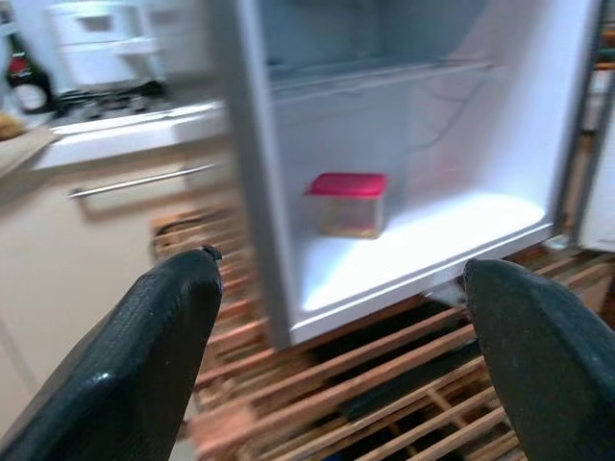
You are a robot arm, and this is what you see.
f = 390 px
The scene depth at the container seen at (x=348, y=204) is 484 mm.
Depth comparison of the surface at (x=523, y=60) and the surface at (x=267, y=334): the farther is the surface at (x=523, y=60).
In this image, the depth of the surface at (x=230, y=98) is roughly 277 mm.
The surface at (x=355, y=365) sits 384 mm from the camera.
The scene depth at the surface at (x=247, y=127) is 290 mm.
